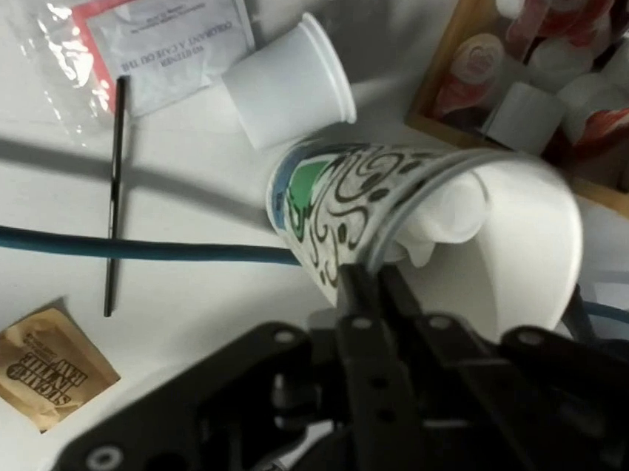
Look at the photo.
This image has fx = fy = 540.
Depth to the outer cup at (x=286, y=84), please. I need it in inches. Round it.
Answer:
9
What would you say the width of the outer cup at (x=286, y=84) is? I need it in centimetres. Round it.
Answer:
4
